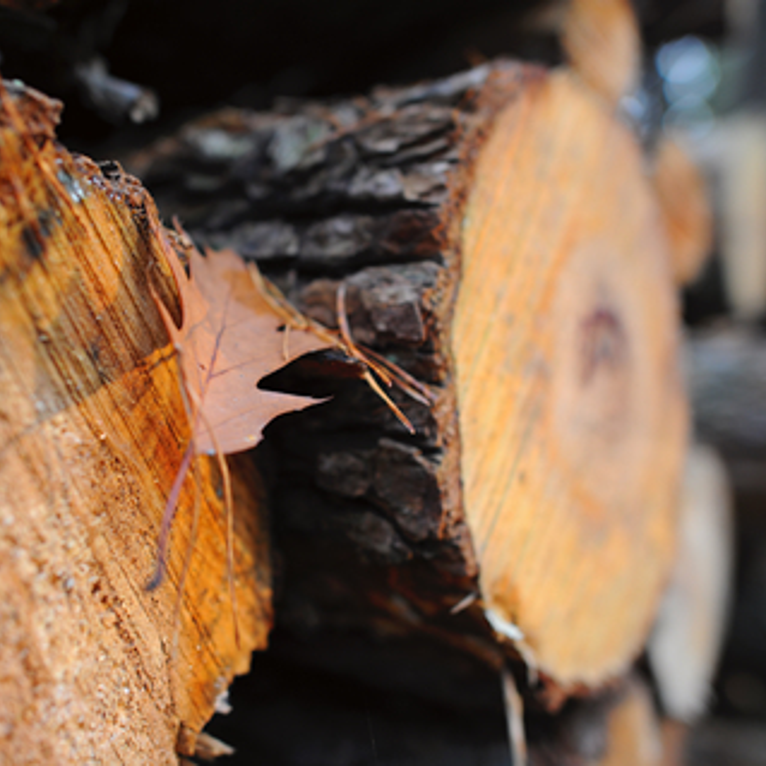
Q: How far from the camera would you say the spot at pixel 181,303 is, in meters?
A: 0.205
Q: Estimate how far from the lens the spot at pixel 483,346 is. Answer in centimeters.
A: 25.6
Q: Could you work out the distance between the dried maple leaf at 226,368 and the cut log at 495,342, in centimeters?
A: 10.2
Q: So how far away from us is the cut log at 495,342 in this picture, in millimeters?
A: 262
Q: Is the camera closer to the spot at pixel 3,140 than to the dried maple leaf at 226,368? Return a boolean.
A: True
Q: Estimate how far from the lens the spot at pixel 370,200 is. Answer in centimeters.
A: 25.3
